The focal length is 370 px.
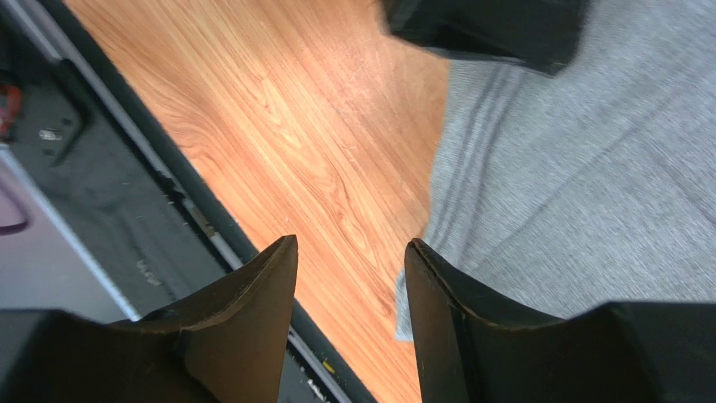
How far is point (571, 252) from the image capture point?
0.211 metres

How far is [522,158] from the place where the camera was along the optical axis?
0.206m

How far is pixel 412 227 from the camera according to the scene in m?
0.237

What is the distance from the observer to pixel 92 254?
0.337 m

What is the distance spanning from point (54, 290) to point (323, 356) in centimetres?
29.9

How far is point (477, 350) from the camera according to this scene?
6.2cm

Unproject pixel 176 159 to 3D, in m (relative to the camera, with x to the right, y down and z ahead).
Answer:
(-0.143, -0.033, 0.287)

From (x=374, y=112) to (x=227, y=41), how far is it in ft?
0.362

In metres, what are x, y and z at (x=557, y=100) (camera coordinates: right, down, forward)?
(0.103, -0.052, 0.193)

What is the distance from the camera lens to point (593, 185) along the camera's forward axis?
0.199 m

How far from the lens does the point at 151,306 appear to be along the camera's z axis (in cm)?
32.9

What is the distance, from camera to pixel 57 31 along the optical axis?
284 mm

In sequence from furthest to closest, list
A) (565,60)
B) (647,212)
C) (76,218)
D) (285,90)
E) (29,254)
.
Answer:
(29,254), (76,218), (285,90), (647,212), (565,60)

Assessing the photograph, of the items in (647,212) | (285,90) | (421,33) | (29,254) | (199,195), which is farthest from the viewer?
(29,254)

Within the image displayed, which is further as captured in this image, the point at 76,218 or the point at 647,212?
the point at 76,218

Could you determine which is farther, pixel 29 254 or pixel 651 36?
pixel 29 254

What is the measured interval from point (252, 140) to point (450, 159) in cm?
13.4

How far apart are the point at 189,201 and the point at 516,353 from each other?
0.294m

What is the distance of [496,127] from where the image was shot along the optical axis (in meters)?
0.206

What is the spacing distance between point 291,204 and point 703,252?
235 millimetres

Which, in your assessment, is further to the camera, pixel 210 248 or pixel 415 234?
pixel 210 248

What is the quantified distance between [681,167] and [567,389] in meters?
0.200

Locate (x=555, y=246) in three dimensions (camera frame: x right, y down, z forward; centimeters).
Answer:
(11.3, 2.6, 21.3)
